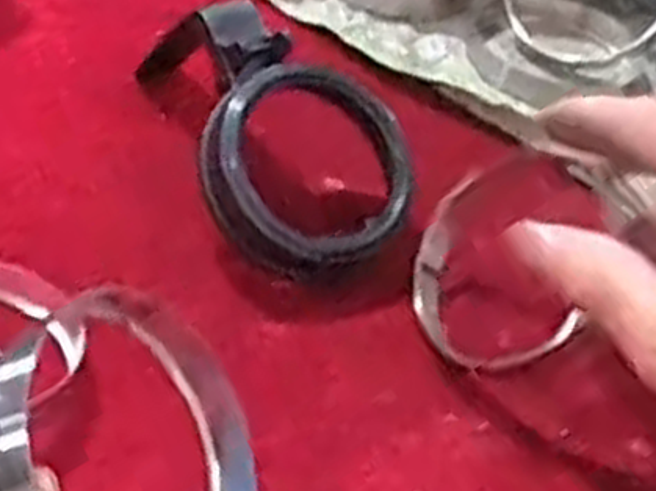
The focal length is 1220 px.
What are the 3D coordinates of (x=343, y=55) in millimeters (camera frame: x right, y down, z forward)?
(7, -80, 511)

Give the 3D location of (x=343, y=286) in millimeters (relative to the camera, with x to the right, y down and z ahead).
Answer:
(5, 13, 398)

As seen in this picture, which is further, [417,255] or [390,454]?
[417,255]

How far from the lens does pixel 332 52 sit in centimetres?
51.2

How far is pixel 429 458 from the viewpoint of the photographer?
0.359 metres

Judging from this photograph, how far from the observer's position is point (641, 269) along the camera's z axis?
12.64 inches

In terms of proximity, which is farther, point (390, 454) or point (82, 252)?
point (82, 252)

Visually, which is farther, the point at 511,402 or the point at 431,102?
the point at 431,102

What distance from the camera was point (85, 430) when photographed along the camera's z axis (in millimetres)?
333

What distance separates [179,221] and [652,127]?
0.161 meters

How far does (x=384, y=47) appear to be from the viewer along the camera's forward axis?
0.514 meters

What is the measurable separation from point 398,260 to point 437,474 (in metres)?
0.075

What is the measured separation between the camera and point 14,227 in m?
0.402

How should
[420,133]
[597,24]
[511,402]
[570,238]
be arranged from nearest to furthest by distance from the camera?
1. [570,238]
2. [511,402]
3. [420,133]
4. [597,24]

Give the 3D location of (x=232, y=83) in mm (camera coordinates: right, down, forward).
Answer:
(-32, -54, 407)

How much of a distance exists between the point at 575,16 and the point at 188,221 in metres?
0.239

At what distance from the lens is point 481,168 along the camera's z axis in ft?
1.428

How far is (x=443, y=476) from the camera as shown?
13.99 inches

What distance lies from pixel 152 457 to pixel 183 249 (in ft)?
0.276

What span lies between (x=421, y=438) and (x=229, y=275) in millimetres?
79

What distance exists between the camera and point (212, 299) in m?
0.385

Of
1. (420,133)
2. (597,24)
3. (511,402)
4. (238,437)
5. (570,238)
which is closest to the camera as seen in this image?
(238,437)
